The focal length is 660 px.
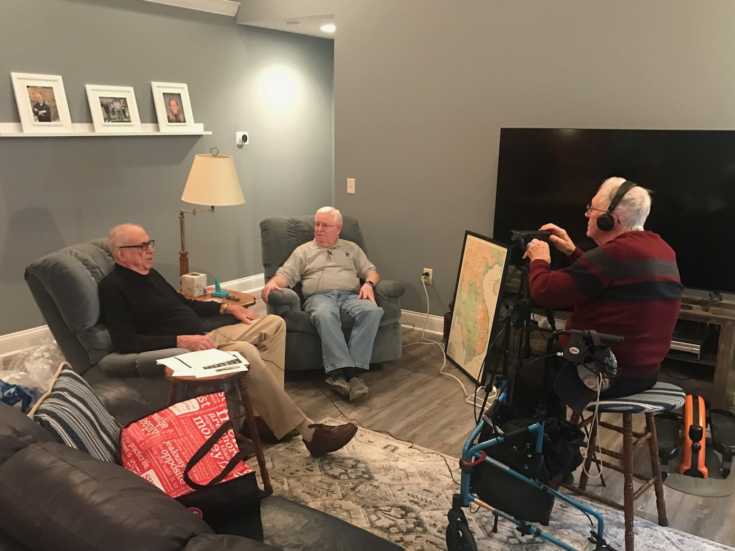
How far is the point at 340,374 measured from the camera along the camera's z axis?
384cm

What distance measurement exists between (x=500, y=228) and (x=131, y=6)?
2.99 meters

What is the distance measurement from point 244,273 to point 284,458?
10.3 feet

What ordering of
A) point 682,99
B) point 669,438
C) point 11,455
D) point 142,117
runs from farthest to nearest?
point 142,117 > point 682,99 > point 669,438 > point 11,455

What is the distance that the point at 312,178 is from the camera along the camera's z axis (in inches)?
255

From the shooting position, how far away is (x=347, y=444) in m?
3.11

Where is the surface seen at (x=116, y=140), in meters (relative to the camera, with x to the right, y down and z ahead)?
(-1.77, -0.95, 4.69)

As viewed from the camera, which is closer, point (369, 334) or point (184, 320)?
point (184, 320)

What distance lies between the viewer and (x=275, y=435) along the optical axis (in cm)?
303

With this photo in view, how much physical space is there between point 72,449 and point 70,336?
1792 mm

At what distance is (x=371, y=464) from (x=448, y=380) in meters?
1.18

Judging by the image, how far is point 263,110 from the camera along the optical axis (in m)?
5.79

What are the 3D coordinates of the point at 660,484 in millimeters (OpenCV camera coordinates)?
(1117, 799, 2492)

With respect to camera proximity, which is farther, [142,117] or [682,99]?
[142,117]

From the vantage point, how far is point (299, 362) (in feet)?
12.8

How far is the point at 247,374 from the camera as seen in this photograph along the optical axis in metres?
2.83

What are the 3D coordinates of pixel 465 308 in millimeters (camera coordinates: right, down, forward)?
(589, 198, 3968)

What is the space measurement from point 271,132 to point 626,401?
4.35 metres

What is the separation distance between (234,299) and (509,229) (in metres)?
1.76

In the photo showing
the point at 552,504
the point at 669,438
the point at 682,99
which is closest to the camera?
the point at 552,504

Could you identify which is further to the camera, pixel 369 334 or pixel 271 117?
pixel 271 117

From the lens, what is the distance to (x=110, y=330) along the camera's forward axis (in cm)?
293

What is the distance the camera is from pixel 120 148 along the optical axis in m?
4.72
